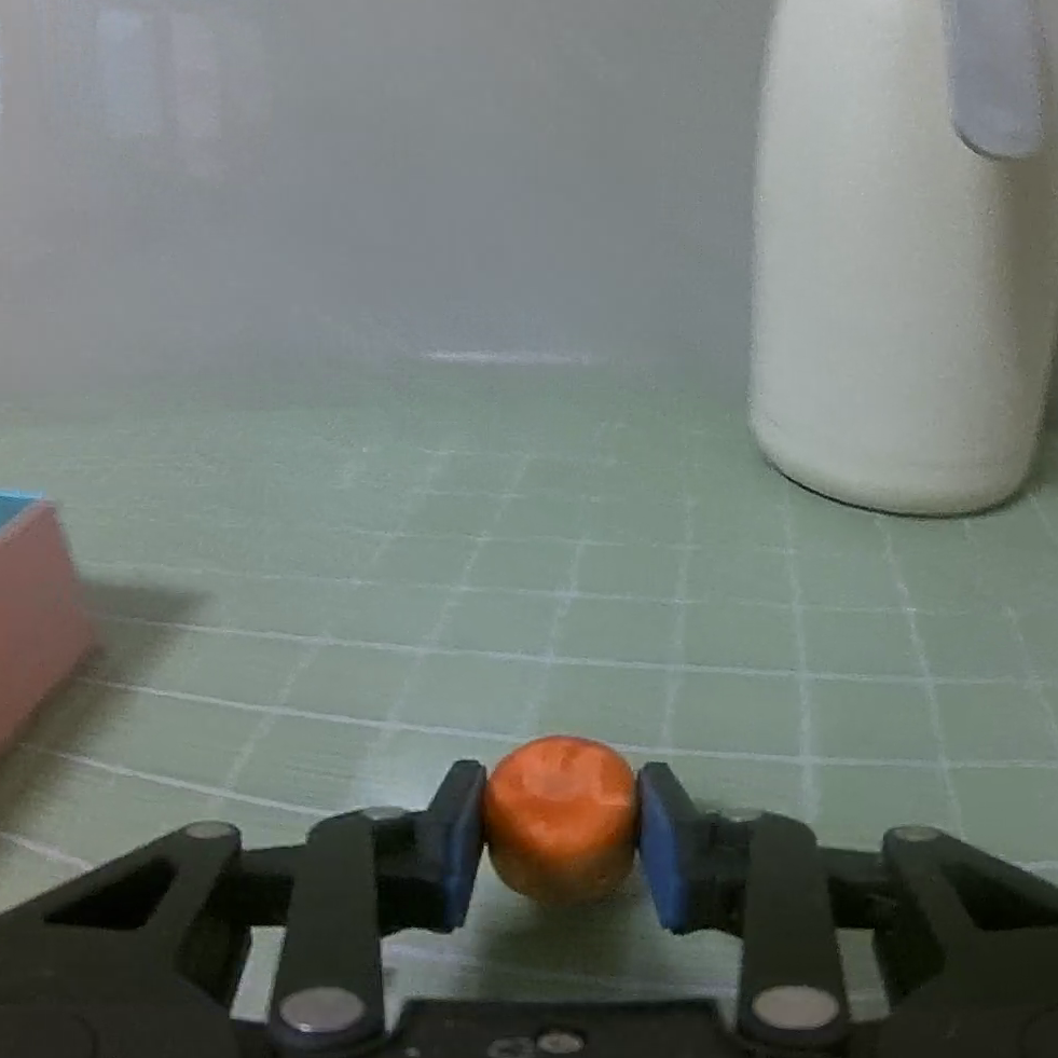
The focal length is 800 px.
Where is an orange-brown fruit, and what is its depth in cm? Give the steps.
Location: (560, 802)
Opposite edges: (559, 736), (559, 904)
Size in the image = 904 - 736 = 168 px
True size ≈ 2.8 cm
Distance = focal length × true size / size in the image = 800 × 2.8 / 168 = 13.3 cm
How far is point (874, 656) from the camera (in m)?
0.227
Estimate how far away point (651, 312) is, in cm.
40.1
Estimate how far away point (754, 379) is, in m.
0.326
